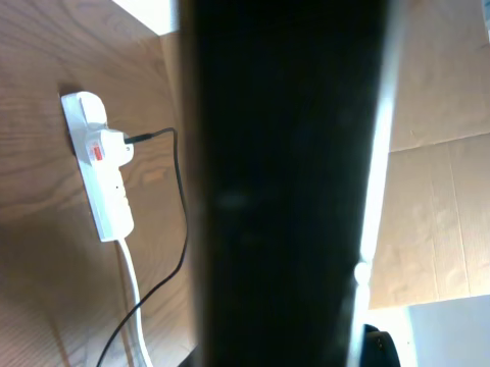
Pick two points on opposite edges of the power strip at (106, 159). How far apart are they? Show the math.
Real span ≈ 20.4 cm
Endpoints: (88, 92), (127, 236)
Span in pixels = √((127 - 88)² + (236 - 92)²) = 149 px
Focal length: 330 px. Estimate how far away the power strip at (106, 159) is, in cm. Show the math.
Distance from the camera = focal length · real span / span in pixels = 330 · 20.4 / 149 = 45.2 cm
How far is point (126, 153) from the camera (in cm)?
45.2
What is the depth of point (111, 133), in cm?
43.0
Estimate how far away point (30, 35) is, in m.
0.39
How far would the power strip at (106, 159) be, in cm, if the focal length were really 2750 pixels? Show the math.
Distance from the camera = focal length · real span / span in pixels = 2750 · 20.4 / 149 = 376.5 cm
